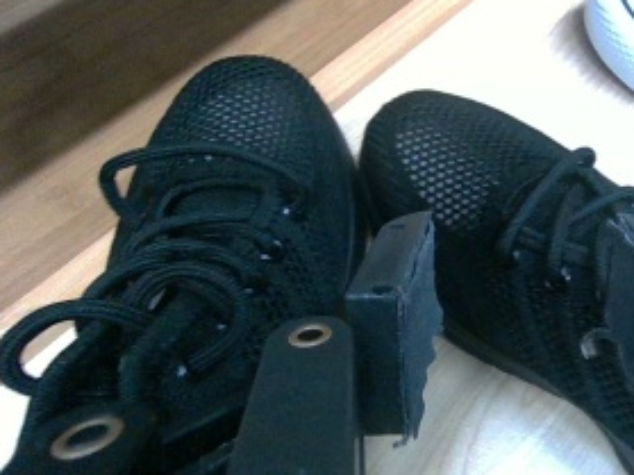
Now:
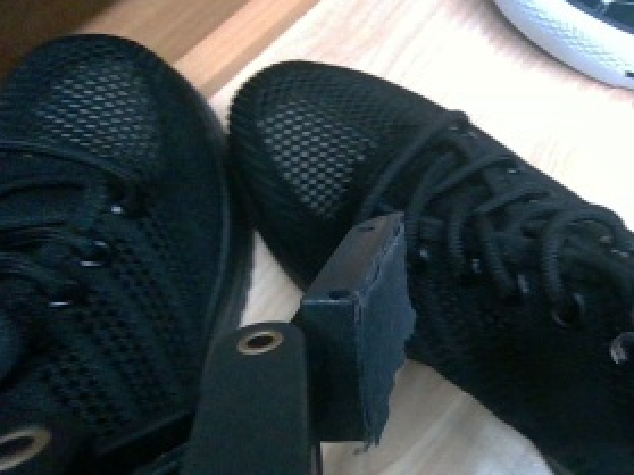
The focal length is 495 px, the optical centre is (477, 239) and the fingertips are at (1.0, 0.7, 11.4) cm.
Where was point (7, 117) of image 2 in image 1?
[187, 124]
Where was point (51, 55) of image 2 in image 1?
[222, 72]
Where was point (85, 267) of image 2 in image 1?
[263, 260]
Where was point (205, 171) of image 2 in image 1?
[341, 184]
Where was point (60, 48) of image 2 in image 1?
[230, 67]
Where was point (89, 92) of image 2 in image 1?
[255, 106]
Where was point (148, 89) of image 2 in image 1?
[300, 107]
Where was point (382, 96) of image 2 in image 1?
[510, 128]
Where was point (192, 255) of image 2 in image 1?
[333, 259]
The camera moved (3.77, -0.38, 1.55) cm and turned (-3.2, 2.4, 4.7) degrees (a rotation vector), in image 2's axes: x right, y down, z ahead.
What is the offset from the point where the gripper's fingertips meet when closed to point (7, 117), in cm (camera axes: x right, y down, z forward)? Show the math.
Same point in image 1: (187, 124)
Lens distortion: small
Without the rotation = (187, 124) rotated by (3.2, -2.4, -4.7) degrees = (144, 117)
Shift in x = 144 - 7 = 137 px
Pixels from centre = 144 - 477 = -333 px
Depth = (focal length × move right - pixels from centre × move ahead) / shift = (495 × 3.77 - (-333) × 1.55) / 137 = (1866.15 - (-516.15)) / 137 = 2382.3 / 137 = 17.4 cm
Right of the camera ≈ -16.7 cm
Down from the camera ≈ -4.3 cm
From the fingertips = (right, down, depth) - fingertips = (-16.7, -4.3, 17.4) - (1.0, 0.7, 11.4) = (-17.7, -5.0, 6.0) cm
Is that point where the fingertips would close? no
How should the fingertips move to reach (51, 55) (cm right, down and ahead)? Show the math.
Same point in image 1: (222, 72)
Lens distortion: small
Without the rotation = (222, 72) rotated by (3.2, -2.4, -4.7) degrees = (175, 60)
Shift in x = 175 - 51 = 124 px
Pixels from centre = 175 - 477 = -302 px
Depth = (focal length × move right - pixels from centre × move ahead) / shift = (495 × 3.77 - (-302) × 1.55) / 124 = (1866.15 - (-468.1)) / 124 = 2334.25 / 124 = 18.8 cm
Right of the camera ≈ -16.4 cm
Down from the camera ≈ -7.1 cm
From the fingertips = (right, down, depth) - fingertips = (-16.4, -7.1, 18.8) - (1.0, 0.7, 11.4) = (-17.4, -7.8, 7.4) cm
Is that point where the fingertips would close? no
